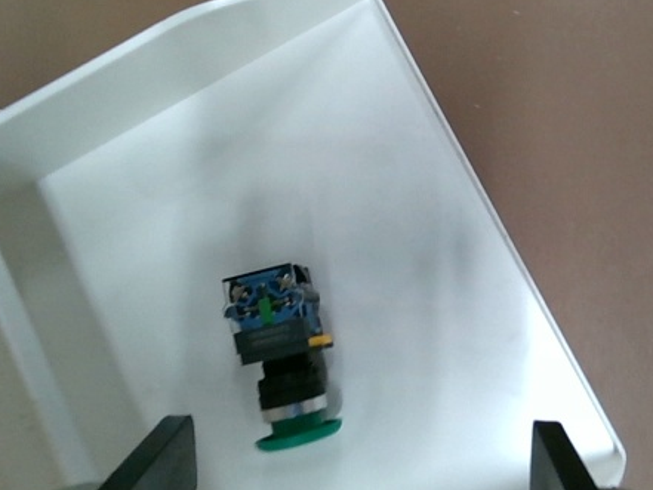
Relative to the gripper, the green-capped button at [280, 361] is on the left.
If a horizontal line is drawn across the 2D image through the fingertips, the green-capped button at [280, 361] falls above it.
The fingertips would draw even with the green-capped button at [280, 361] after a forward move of 9 cm.
